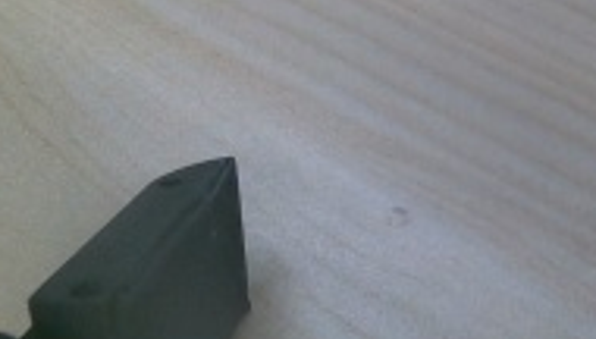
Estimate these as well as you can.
[request] What's the depth of pixel (343, 296) in this frame?
Options: 10.5 centimetres | 3.1 centimetres | 5.7 centimetres | 19.1 centimetres
[reply] 10.5 centimetres
[request] What's the depth of pixel (412, 230) in this frame?
Options: 10.8 centimetres | 7.2 centimetres | 4.8 centimetres | 3.2 centimetres
[reply] 10.8 centimetres
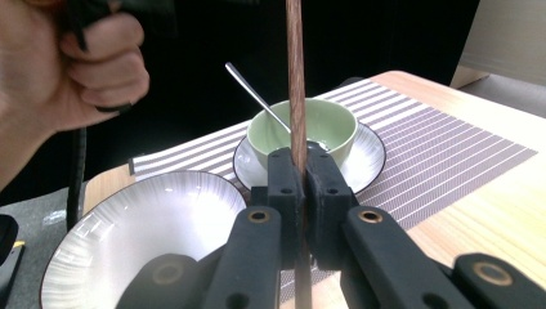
[request] What's the depth of pixel (224, 92) in this frame?
Options: 18.6 centimetres | 70.3 centimetres | 136.6 centimetres | 36.2 centimetres
[reply] 136.6 centimetres
[request] What's the depth of pixel (169, 83) in this frame?
Options: 529.9 centimetres | 121.4 centimetres | 253.6 centimetres | 58.1 centimetres
[reply] 121.4 centimetres
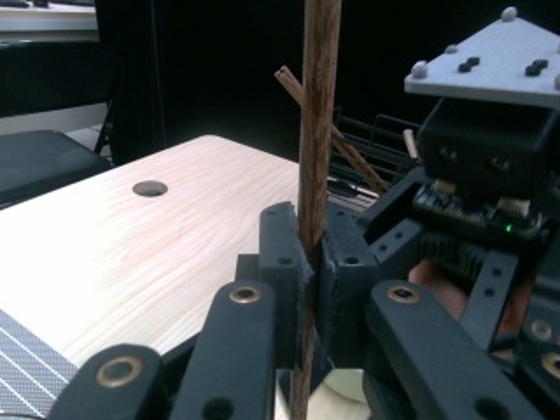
[request] What's the depth of pixel (259, 35) in this frame?
Options: 124.5 centimetres | 248.8 centimetres | 176.0 centimetres
[reply] 124.5 centimetres
[request] What's the depth of pixel (340, 153) in this frame?
Options: 94.9 centimetres | 49.8 centimetres
[reply] 49.8 centimetres
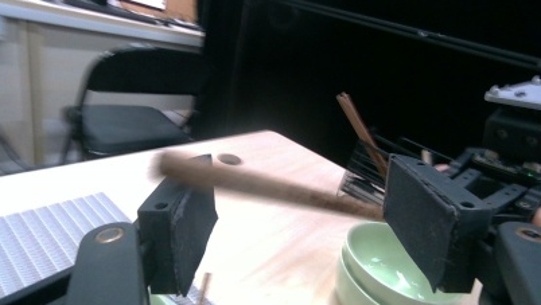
[request] What's the depth of pixel (458, 117) in this frame?
Options: 31.4 centimetres | 99.5 centimetres | 55.9 centimetres | 177.2 centimetres
[reply] 99.5 centimetres
[request] What's the depth of pixel (30, 242) in this frame?
Options: 16.5 centimetres | 55.3 centimetres | 30.2 centimetres | 101.3 centimetres
[reply] 30.2 centimetres
